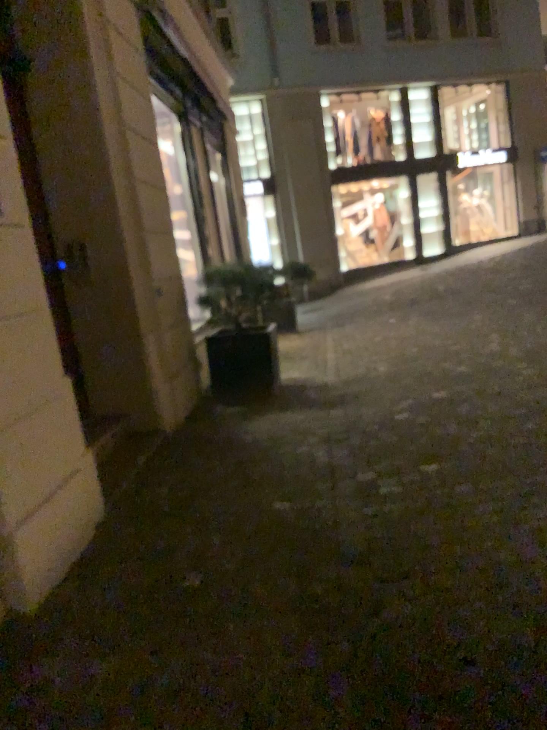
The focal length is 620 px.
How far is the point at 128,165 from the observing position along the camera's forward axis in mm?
4578

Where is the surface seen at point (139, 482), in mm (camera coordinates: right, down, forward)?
(-772, 727, 3582)

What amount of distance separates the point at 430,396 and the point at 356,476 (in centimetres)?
146

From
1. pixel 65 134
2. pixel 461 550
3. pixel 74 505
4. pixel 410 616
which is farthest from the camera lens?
pixel 65 134

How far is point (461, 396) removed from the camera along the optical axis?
14.3 ft

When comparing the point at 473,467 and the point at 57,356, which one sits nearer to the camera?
the point at 57,356

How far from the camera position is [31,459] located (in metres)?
2.51

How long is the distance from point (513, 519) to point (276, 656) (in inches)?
45.3

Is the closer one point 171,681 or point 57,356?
point 171,681

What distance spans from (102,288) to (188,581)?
8.66ft

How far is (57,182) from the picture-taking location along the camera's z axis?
4387 mm

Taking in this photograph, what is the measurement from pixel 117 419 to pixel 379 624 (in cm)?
297

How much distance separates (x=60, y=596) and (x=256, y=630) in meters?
0.84

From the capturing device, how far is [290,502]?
3088mm

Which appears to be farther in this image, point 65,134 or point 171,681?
point 65,134

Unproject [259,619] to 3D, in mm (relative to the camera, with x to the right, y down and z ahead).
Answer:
(-45, 918, 2160)

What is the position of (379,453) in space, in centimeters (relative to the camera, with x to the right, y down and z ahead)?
(62, 56, 358)

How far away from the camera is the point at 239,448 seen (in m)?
4.04

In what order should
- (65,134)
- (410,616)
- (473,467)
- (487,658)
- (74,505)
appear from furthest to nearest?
(65,134) → (473,467) → (74,505) → (410,616) → (487,658)

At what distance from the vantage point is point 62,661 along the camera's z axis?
204 cm

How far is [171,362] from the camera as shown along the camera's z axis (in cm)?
492

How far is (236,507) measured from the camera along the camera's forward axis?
10.1 feet

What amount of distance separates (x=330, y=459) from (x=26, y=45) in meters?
3.40
